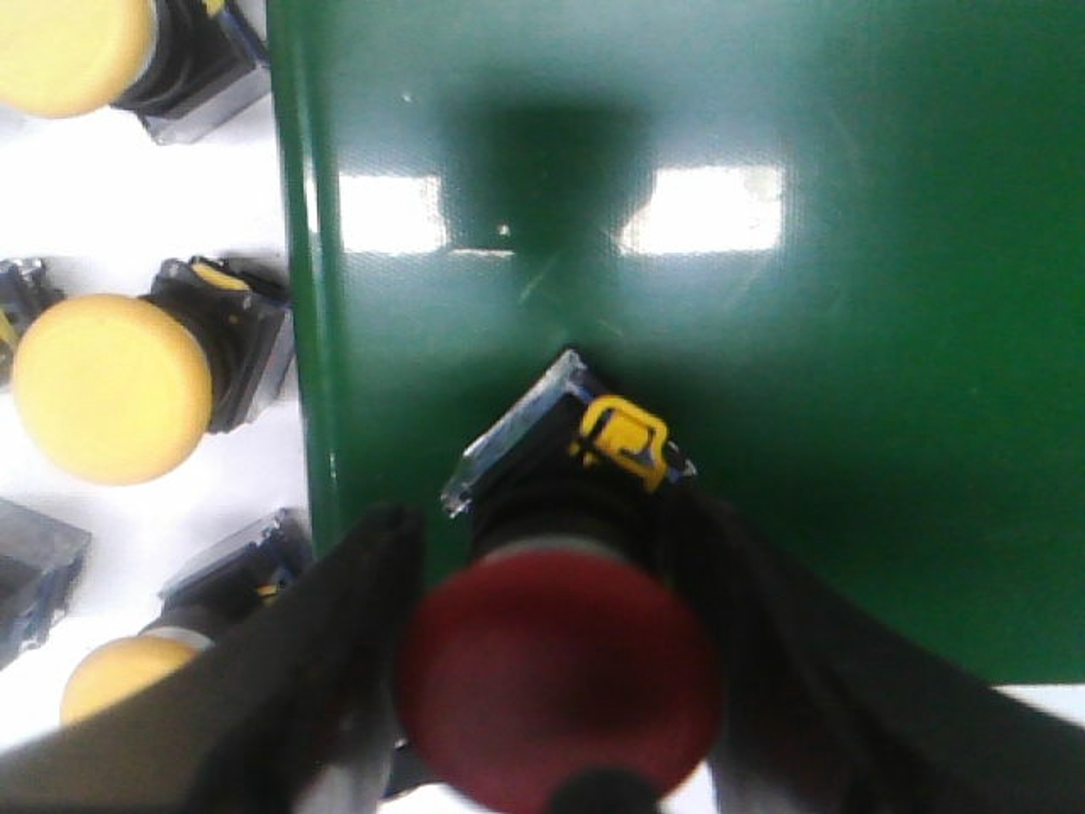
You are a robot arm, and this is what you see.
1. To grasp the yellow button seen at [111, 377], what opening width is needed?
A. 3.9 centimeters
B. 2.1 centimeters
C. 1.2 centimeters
A. 3.9 centimeters
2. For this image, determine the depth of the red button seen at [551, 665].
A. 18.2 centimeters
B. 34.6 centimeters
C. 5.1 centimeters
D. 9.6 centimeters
D. 9.6 centimeters
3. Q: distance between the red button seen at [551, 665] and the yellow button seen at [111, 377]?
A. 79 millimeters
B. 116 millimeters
B. 116 millimeters
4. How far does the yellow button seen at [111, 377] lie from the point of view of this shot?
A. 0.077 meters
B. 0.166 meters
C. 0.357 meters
B. 0.166 meters
